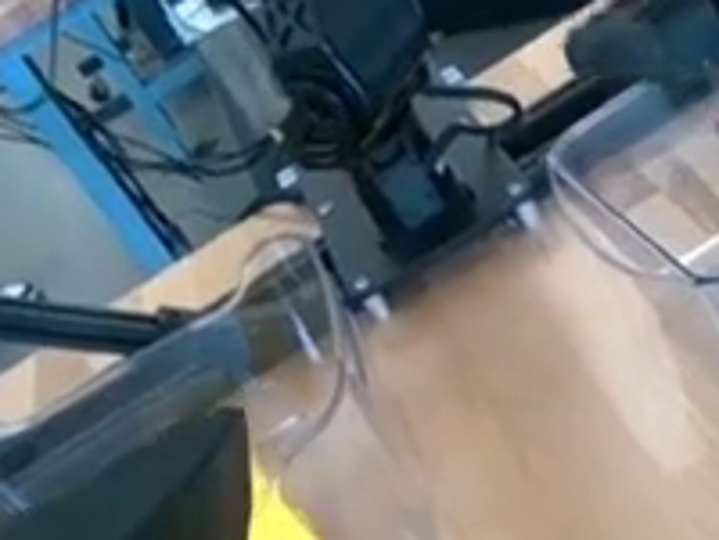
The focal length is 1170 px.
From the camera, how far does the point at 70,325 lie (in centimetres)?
67.7

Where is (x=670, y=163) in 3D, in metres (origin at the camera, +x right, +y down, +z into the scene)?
(0.179, -0.061, 0.657)

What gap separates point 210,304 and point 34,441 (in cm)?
13.6

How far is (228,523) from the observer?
0.108 meters

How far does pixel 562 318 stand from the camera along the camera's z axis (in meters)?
0.607

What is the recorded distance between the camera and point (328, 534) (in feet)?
1.873

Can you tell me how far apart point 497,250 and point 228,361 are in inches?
6.81

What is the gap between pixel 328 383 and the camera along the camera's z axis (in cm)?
66.5

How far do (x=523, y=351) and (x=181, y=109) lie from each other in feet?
6.936

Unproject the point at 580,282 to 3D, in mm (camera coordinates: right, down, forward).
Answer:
(120, 7, 624)

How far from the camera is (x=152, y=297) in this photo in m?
0.838

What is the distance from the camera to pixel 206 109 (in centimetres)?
266.9

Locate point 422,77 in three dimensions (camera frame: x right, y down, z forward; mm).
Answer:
(38, -113, 684)

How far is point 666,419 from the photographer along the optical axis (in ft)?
1.697

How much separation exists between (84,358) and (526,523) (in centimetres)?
39.6

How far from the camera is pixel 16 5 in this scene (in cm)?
181.0
